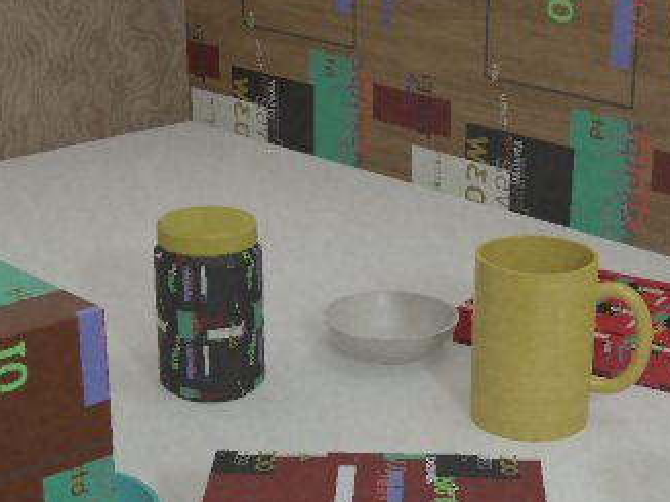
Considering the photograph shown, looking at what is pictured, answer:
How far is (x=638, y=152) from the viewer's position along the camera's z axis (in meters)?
1.285

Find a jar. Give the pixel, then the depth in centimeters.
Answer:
(210, 304), 97.7 centimeters

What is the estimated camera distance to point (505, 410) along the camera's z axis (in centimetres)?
94.7

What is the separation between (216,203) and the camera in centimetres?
142.3

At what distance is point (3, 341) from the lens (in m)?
0.421
